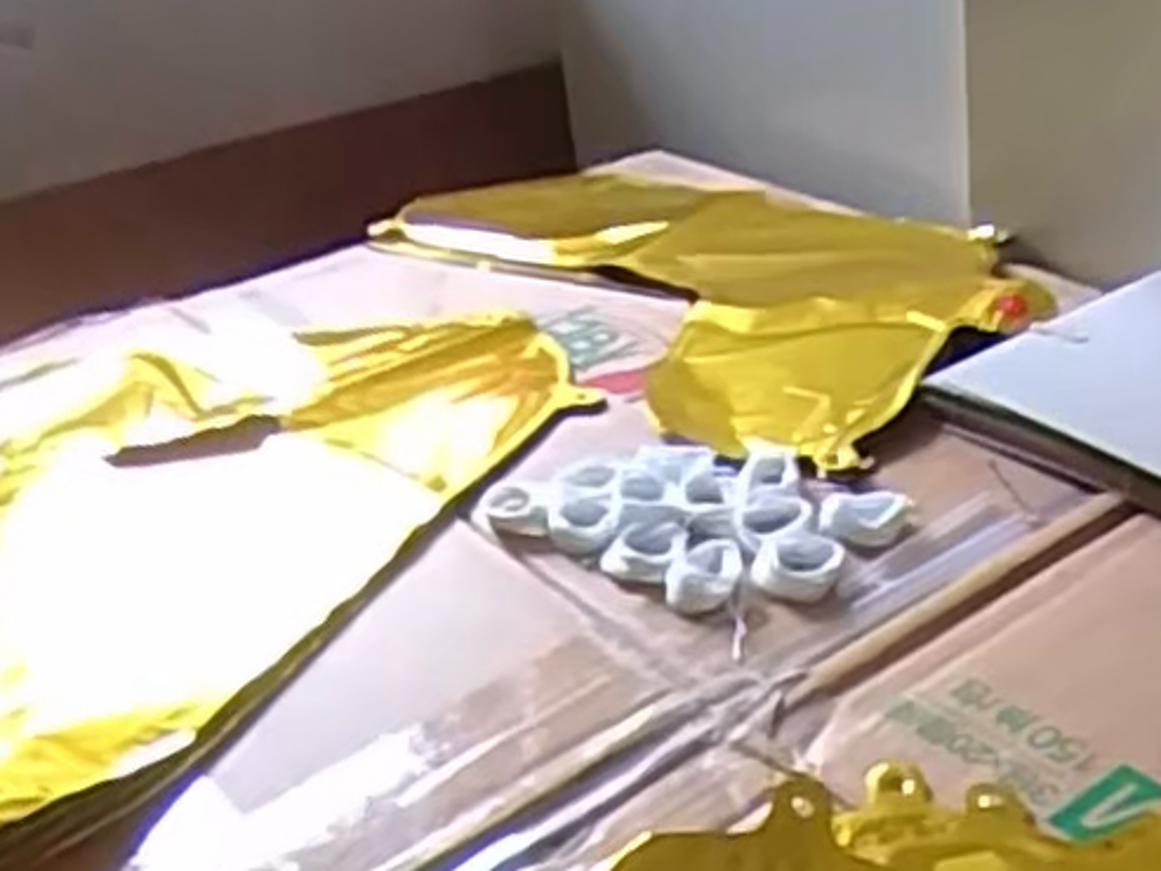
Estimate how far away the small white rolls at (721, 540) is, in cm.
55.0
